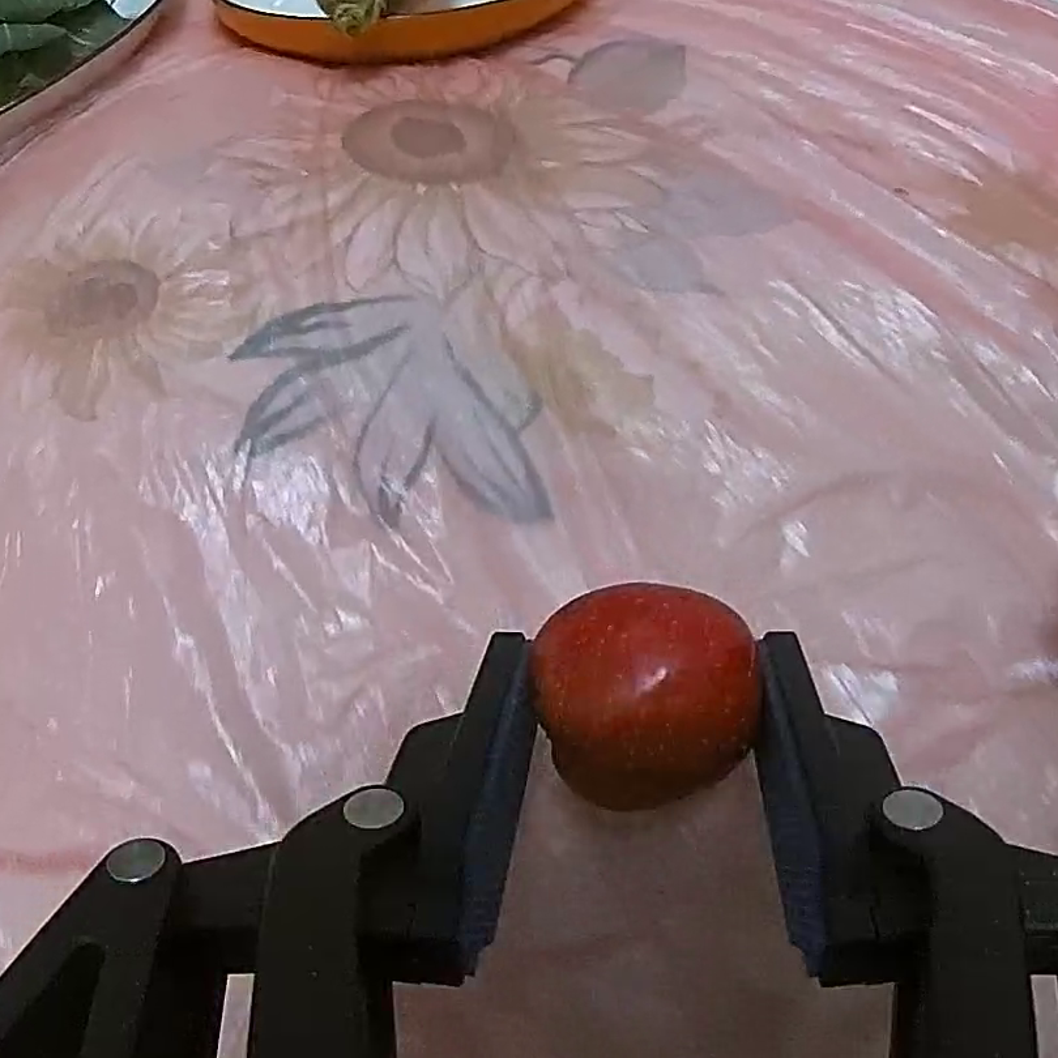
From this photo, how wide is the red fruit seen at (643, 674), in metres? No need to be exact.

0.03 metres

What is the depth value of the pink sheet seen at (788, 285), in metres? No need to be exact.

0.20 metres

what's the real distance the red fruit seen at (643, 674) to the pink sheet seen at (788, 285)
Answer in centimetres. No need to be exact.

13 centimetres

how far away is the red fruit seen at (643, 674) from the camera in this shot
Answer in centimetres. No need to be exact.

10 centimetres

